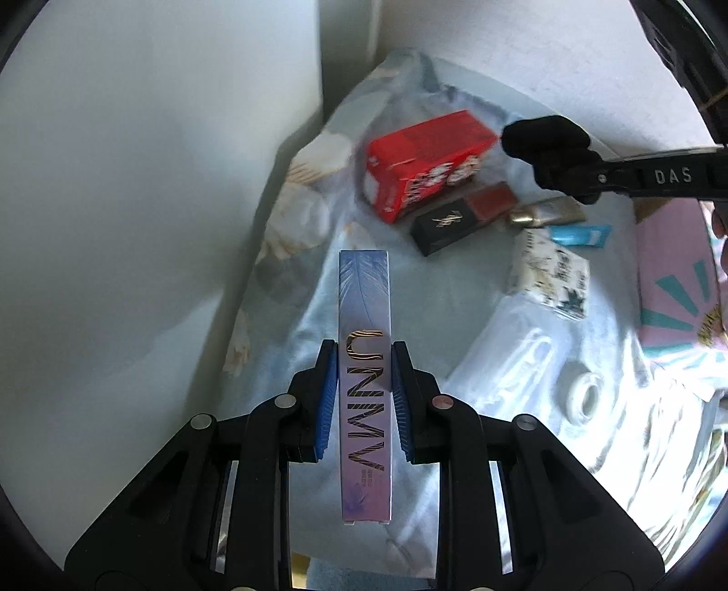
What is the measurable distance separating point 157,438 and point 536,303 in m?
0.285

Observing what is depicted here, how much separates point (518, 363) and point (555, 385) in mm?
42

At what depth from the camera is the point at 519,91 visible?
0.203 m

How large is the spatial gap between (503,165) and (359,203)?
5.73 inches

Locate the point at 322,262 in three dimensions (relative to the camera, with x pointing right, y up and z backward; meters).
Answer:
(-0.027, 0.017, -0.187)

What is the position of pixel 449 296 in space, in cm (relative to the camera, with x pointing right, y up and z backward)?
(5.8, -0.6, -18.5)

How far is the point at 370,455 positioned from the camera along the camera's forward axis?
9.9cm

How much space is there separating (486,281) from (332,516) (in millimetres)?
195

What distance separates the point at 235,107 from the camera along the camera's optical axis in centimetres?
13.2

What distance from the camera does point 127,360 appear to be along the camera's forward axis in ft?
0.353

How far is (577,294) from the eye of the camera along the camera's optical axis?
18.0 centimetres

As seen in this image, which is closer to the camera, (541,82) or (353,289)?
(353,289)

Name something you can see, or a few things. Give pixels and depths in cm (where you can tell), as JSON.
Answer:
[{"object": "pink box", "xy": [674, 282]}, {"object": "gold-capped tube", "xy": [546, 212], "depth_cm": 20.0}, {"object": "pale blue cloth", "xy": [432, 296], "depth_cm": 18.5}, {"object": "long slim lilac box", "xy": [365, 291], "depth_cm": 12.5}, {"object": "printed white packet", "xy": [551, 273], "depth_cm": 18.2}, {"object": "red carton", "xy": [428, 159], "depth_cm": 16.5}]

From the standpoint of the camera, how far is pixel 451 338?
0.580ft

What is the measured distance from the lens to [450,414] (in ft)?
0.231

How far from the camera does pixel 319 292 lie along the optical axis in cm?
18.1

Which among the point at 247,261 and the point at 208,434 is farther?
the point at 247,261

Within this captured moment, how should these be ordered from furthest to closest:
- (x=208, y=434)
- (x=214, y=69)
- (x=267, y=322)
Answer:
1. (x=267, y=322)
2. (x=214, y=69)
3. (x=208, y=434)
